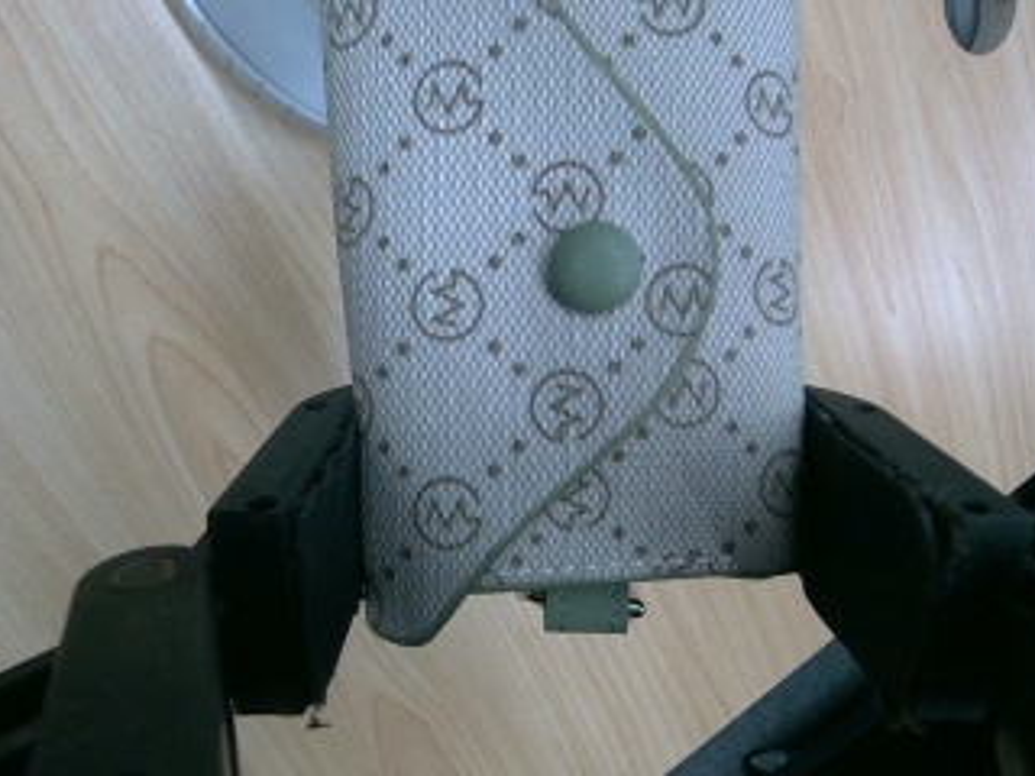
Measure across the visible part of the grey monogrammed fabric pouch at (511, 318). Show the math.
True size ~ 5.0 cm
Endpoints: (350, 322), (797, 312)
Size in pixels = sqrt((797 - 350)**2 + (322 - 312)**2) = 447 px
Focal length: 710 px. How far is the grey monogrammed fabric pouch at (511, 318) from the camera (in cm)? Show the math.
Distance from the camera = focal length * true size / size in pixels = 710 * 5.0 / 447 = 7.9 cm
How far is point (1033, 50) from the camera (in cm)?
33.7
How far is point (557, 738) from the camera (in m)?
0.287
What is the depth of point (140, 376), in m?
0.210
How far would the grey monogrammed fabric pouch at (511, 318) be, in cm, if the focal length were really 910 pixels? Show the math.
Distance from the camera = focal length * true size / size in pixels = 910 * 5.0 / 447 = 10.2 cm
